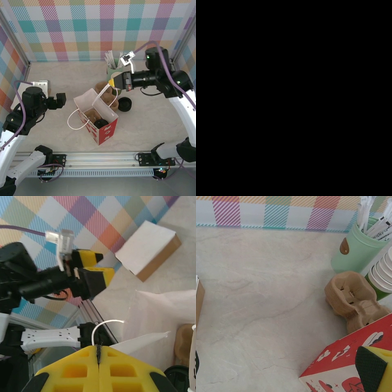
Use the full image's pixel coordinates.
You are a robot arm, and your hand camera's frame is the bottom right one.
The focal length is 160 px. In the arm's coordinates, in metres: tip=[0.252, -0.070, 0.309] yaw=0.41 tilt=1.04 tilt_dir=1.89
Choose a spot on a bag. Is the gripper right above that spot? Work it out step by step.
Bag: pixel (337, 362)
Spot straight below the gripper: (254, 387)
Gap right in the picture ≈ 0.112 m
Gap up in the picture ≈ 0.024 m
Picture right, in the arm's axes = (cos(yaw), sin(yaw)) = (cos(0.41), sin(0.41)) = (0.917, 0.399)
Picture up, in the arm's axes = (-sin(yaw), cos(yaw)) = (-0.399, 0.917)
Move = gap right · picture right + gap up · picture up = 0.112 · (0.917, 0.399) + 0.024 · (-0.399, 0.917) = (0.093, 0.067) m
New position = tip + move = (0.252, -0.070) + (0.093, 0.067) = (0.345, -0.003) m
Distance to move = √(0.093² + 0.067²) = 0.115 m
Lined up (within 0.02 m)? 0.115 ≥ 0.02, so no
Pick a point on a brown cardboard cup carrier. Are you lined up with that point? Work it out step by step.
Brown cardboard cup carrier: pixel (353, 296)
Spot straight below the gripper: (254, 387)
Gap right in the picture ≈ 0.251 m
Gap up in the picture ≈ 0.213 m
Picture right, in the arm's axes = (cos(yaw), sin(yaw)) = (cos(0.41), sin(0.41)) = (0.917, 0.399)
Picture up, in the arm's axes = (-sin(yaw), cos(yaw)) = (-0.399, 0.917)
Move = gap right · picture right + gap up · picture up = 0.251 · (0.917, 0.399) + 0.213 · (-0.399, 0.917) = (0.145, 0.295) m
New position = tip + move = (0.252, -0.070) + (0.145, 0.295) = (0.397, 0.225) m
Distance to move = √(0.145² + 0.295²) = 0.329 m
Lined up (within 0.02 m)? 0.329 ≥ 0.02, so no
